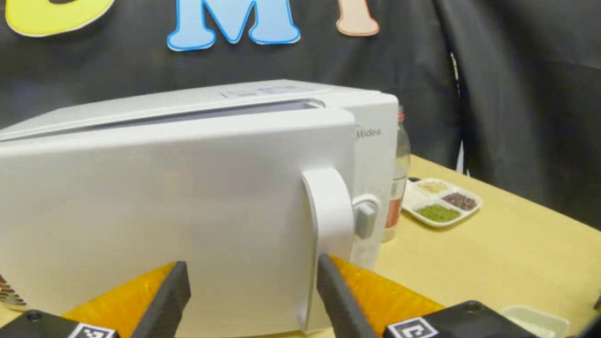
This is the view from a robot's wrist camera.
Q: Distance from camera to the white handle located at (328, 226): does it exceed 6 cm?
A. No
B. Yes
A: B
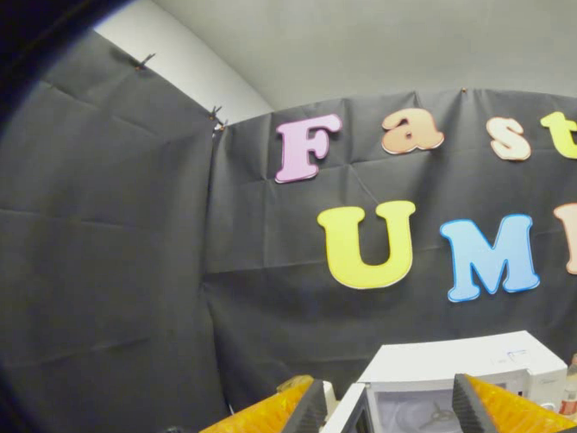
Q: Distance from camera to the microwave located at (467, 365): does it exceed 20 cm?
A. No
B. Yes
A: B
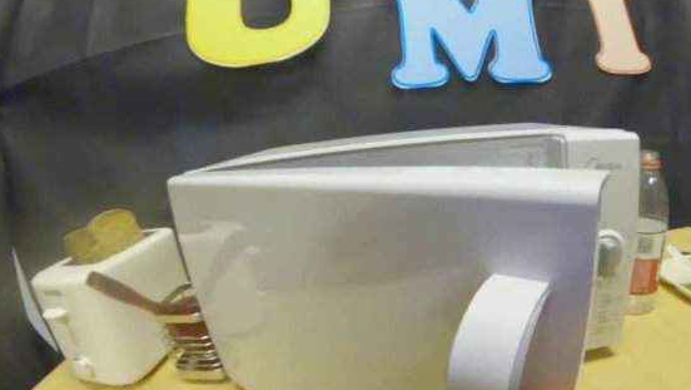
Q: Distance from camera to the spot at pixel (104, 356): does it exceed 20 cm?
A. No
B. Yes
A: B
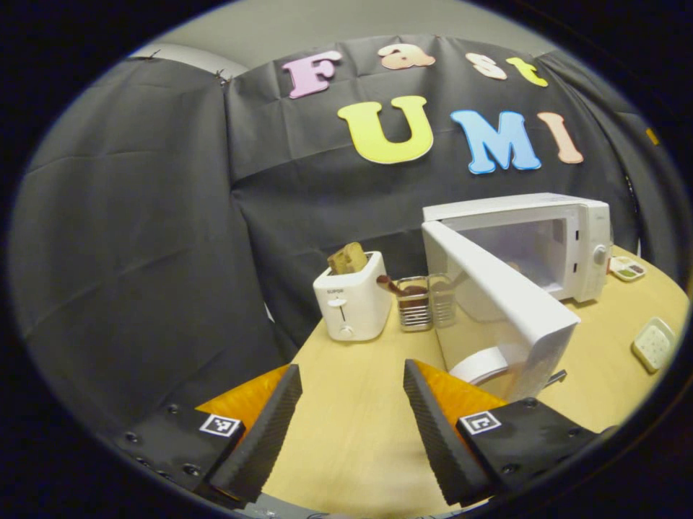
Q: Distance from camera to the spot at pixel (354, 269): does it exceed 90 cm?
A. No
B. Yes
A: A
